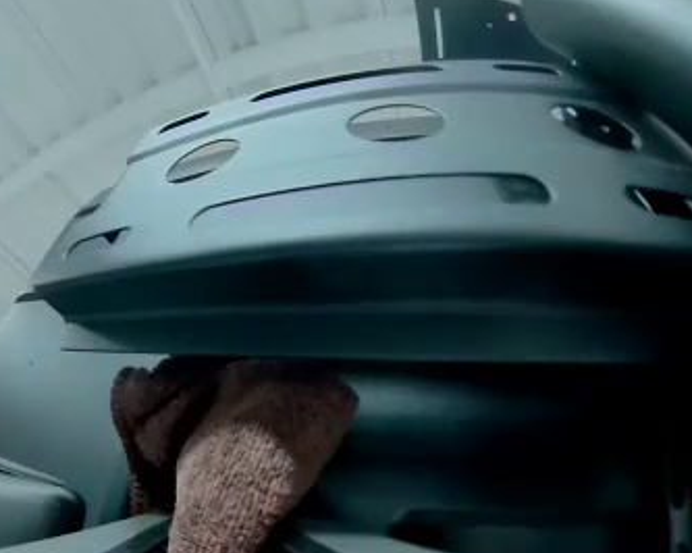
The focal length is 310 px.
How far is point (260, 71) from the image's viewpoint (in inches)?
48.95

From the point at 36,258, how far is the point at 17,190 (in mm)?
932

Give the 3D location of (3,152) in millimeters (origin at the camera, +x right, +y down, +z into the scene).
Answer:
(-2062, -1006, 1253)

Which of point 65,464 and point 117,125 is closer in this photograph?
point 65,464

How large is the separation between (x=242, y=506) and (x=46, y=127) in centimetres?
224.7

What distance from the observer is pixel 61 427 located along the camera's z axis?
0.119m

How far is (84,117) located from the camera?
1303 mm

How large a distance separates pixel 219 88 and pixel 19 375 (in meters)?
1.459

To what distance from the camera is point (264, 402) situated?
0.080 metres

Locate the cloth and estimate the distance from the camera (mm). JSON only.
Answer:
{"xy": [223, 506], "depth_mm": 57}

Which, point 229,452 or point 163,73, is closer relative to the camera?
point 229,452

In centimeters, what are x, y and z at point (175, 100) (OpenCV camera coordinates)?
(-70.6, -86.1, 127.7)

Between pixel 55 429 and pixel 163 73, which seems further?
pixel 163 73

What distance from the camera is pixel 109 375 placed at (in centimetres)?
14.3

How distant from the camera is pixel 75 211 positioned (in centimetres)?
171.4

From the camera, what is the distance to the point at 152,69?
1.240m

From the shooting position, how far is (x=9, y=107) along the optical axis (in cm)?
109.3

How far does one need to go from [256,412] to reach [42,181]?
8.238ft
